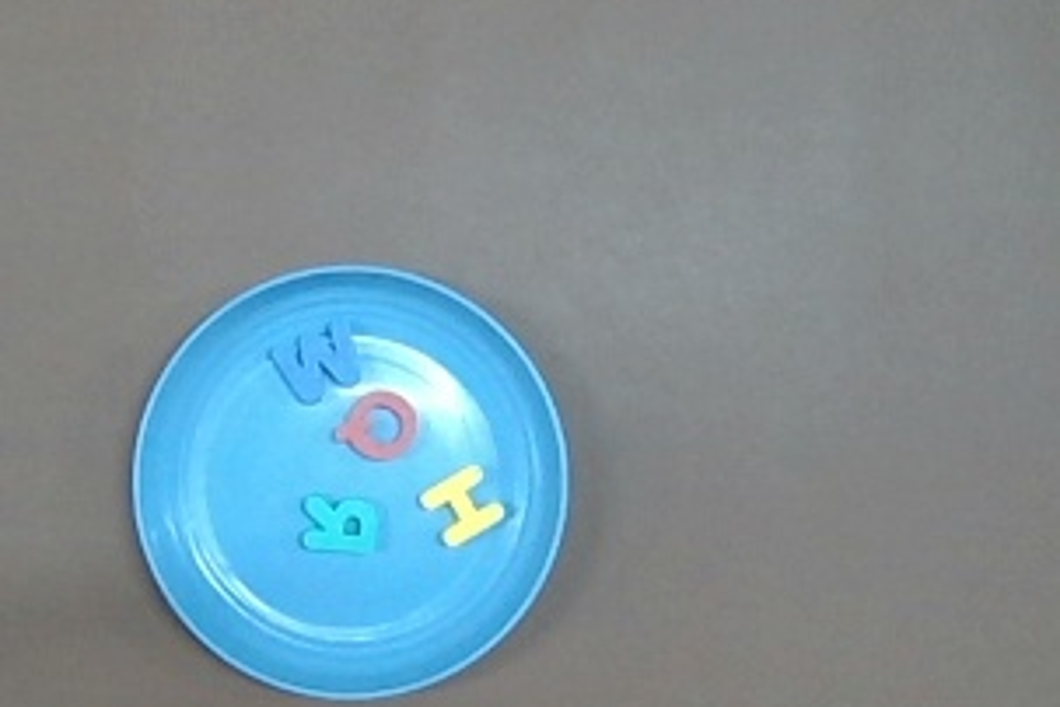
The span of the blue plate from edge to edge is 196 millimeters.
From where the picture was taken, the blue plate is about 633 millimeters away.
